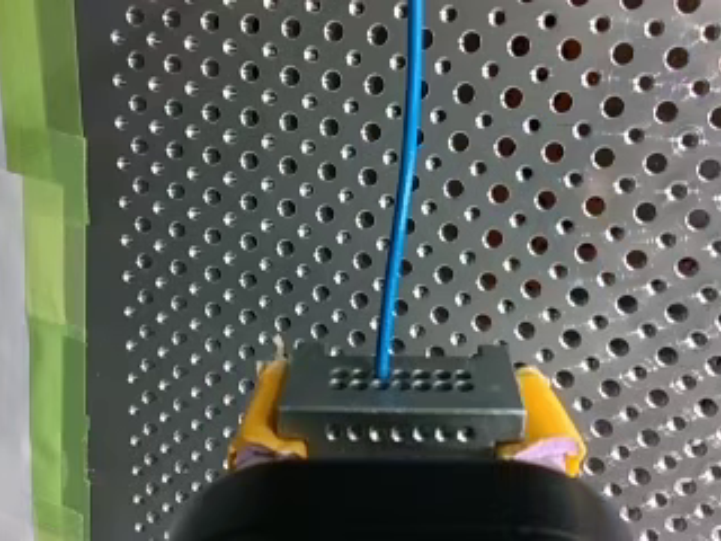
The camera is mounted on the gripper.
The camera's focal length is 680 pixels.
Estimate the camera's range to the point at column 512, row 271. In millimeters, please.
=> 301 millimetres
Estimate the camera's range to the point at column 420, row 370. In millimeters, please.
=> 118 millimetres
Estimate the camera's range to the point at column 86, row 176. In millimeters, please.
=> 363 millimetres
Estimate the camera's range to the point at column 138, row 488. In millimeters, please.
=> 411 millimetres
Estimate the camera's range to the point at column 226, row 258. In millimeters, please.
=> 349 millimetres
